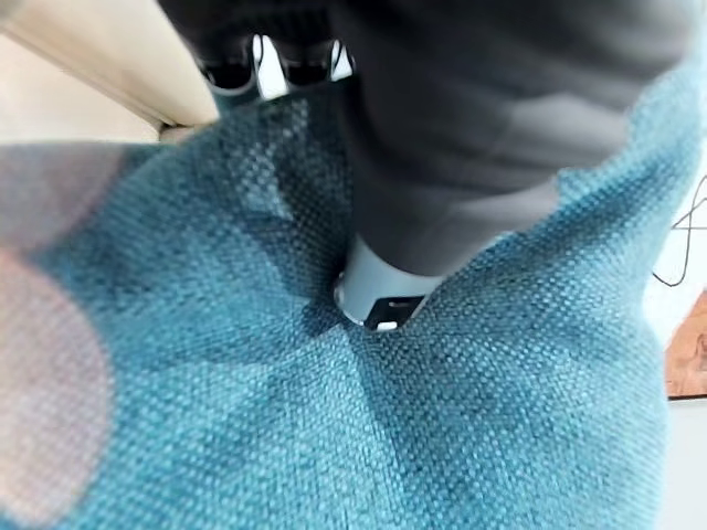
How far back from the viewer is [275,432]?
89 mm

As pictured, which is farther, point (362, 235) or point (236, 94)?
point (236, 94)

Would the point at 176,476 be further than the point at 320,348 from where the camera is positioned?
No

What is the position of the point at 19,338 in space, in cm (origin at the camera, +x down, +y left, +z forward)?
(1.2, 7.6, 7.6)

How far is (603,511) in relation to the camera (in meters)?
0.091

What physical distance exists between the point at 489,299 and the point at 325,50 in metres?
0.086

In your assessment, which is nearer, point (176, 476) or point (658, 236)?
point (176, 476)

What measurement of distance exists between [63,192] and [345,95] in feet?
0.235

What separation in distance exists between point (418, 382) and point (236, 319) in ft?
0.185

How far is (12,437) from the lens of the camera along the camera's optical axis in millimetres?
72

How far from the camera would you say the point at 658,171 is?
105 millimetres

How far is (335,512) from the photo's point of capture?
8.4cm

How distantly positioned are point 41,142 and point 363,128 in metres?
0.079

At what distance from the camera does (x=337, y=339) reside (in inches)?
4.44

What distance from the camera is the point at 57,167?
3.23 inches

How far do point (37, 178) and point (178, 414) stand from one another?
0.214ft

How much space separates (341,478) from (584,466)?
65 mm

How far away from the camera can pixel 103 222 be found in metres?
0.084

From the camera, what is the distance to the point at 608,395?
0.095 m

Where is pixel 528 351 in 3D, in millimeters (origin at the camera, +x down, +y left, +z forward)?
(18, -46, 95)

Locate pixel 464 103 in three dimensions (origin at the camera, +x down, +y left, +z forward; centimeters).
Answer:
(-2.5, -1.4, 4.8)
